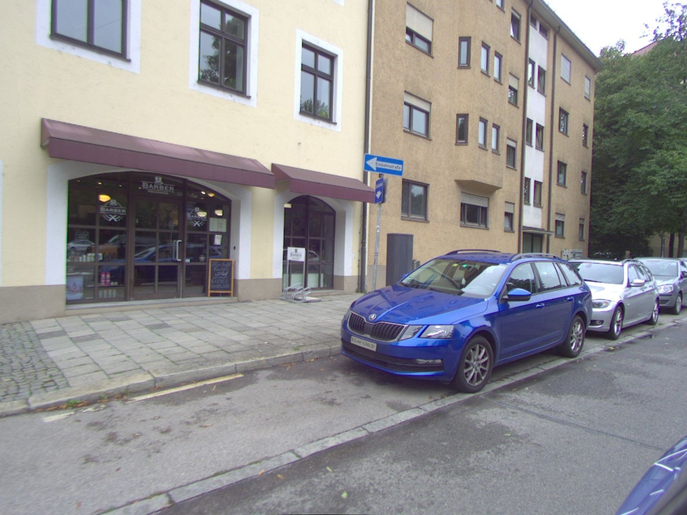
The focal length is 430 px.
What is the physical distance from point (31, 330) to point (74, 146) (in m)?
2.84

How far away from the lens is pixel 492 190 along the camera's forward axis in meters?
18.0

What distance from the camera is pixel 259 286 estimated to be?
1012cm

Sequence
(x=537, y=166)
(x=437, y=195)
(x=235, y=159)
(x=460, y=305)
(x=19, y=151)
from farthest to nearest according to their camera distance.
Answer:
(x=537, y=166), (x=437, y=195), (x=235, y=159), (x=19, y=151), (x=460, y=305)

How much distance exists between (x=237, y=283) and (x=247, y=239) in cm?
102

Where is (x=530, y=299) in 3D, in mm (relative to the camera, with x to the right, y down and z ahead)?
(2310, 499, 5396)

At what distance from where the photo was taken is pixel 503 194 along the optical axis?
18.8 meters

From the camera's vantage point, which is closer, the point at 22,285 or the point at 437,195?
the point at 22,285

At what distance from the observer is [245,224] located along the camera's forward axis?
32.2 feet

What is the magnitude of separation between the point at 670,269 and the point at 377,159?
428 inches

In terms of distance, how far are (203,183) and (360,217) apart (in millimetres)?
4742

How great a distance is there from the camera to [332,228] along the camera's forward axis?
41.0 feet

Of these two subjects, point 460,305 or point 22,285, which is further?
point 22,285

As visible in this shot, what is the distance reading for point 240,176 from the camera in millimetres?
8748

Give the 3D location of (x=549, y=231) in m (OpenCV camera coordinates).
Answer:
(10.31, -1.26, 21.86)

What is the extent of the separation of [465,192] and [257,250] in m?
9.72

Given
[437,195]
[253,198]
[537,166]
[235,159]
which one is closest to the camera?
[235,159]

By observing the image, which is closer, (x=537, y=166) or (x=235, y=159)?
(x=235, y=159)

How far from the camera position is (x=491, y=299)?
4.94 meters

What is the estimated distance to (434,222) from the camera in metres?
15.2

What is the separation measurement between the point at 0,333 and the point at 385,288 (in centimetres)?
561

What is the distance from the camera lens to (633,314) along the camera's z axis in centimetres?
860

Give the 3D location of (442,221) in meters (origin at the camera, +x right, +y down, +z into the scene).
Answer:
(3.53, -1.24, 15.49)
